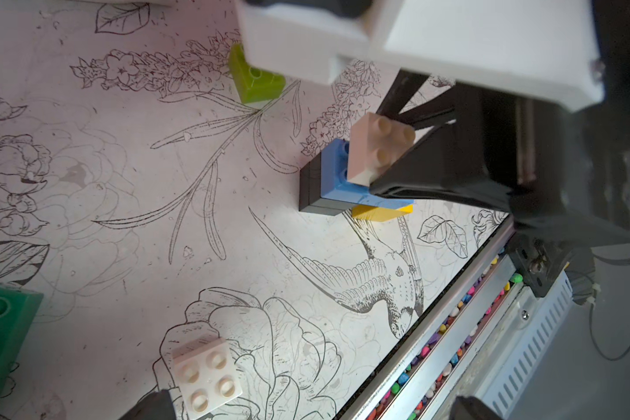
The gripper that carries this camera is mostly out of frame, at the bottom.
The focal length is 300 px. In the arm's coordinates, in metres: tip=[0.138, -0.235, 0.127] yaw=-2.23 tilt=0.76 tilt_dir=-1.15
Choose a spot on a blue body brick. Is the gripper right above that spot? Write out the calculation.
Blue body brick: at (335, 172)
Going straight down, the gripper lands at: (242, 355)
Offset right in the image ≈ 0.040 m
Offset up in the image ≈ 0.105 m
Image right, in the arm's axes = (cos(yaw), sin(yaw)) = (cos(-2.23), sin(-2.23)) = (-0.612, -0.790)
Image up, in the arm's axes = (-sin(yaw), cos(yaw)) = (0.790, -0.612)
Move = offset right × image right + offset up × image up = 0.040 × (-0.612, -0.790) + 0.105 × (0.790, -0.612) = (0.058, -0.096) m
Goal = tip + move = (0.138, -0.235) + (0.058, -0.096) = (0.196, -0.331) m
Distance to move = √(0.058² + (-0.096)²) = 0.112 m
Lined up (within 0.02 m)? 0.112 ≥ 0.02, so no
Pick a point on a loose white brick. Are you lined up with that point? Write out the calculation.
Loose white brick: at (207, 380)
Going straight down, the gripper lands at: (242, 355)
Offset right in the image ≈ -0.023 m
Offset up in the image ≈ -0.008 m
Image right, in the arm's axes = (cos(yaw), sin(yaw)) = (cos(-2.23), sin(-2.23)) = (-0.612, -0.790)
Image up, in the arm's axes = (-sin(yaw), cos(yaw)) = (0.790, -0.612)
Move = offset right × image right + offset up × image up = -0.023 × (-0.612, -0.790) + (-0.008) × (0.790, -0.612) = (0.008, 0.023) m
Goal = tip + move = (0.138, -0.235) + (0.008, 0.023) = (0.146, -0.212) m
Distance to move = √(0.008² + 0.023²) = 0.024 m
Lined up (within 0.02 m)? 0.024 ≥ 0.02, so no
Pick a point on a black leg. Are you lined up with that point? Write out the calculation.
Black leg: at (311, 190)
Going straight down, the gripper lands at: (242, 355)
Offset right in the image ≈ 0.039 m
Offset up in the image ≈ 0.107 m
Image right, in the arm's axes = (cos(yaw), sin(yaw)) = (cos(-2.23), sin(-2.23)) = (-0.612, -0.790)
Image up, in the arm's axes = (-sin(yaw), cos(yaw)) = (0.790, -0.612)
Move = offset right × image right + offset up × image up = 0.039 × (-0.612, -0.790) + 0.107 × (0.790, -0.612) = (0.061, -0.096) m
Goal = tip + move = (0.138, -0.235) + (0.061, -0.096) = (0.199, -0.331) m
Distance to move = √(0.061² + (-0.096)²) = 0.114 m
Lined up (within 0.02 m)? 0.114 ≥ 0.02, so no
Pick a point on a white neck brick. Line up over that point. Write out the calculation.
White neck brick: at (382, 144)
Going straight down, the gripper lands at: (242, 355)
Offset right in the image ≈ 0.050 m
Offset up in the image ≈ 0.110 m
Image right, in the arm's axes = (cos(yaw), sin(yaw)) = (cos(-2.23), sin(-2.23)) = (-0.612, -0.790)
Image up, in the arm's axes = (-sin(yaw), cos(yaw)) = (0.790, -0.612)
Move = offset right × image right + offset up × image up = 0.050 × (-0.612, -0.790) + 0.110 × (0.790, -0.612) = (0.056, -0.107) m
Goal = tip + move = (0.138, -0.235) + (0.056, -0.107) = (0.194, -0.342) m
Distance to move = √(0.056² + (-0.107)²) = 0.121 m
Already lined up (within 0.02 m)? 0.121 ≥ 0.02, so no
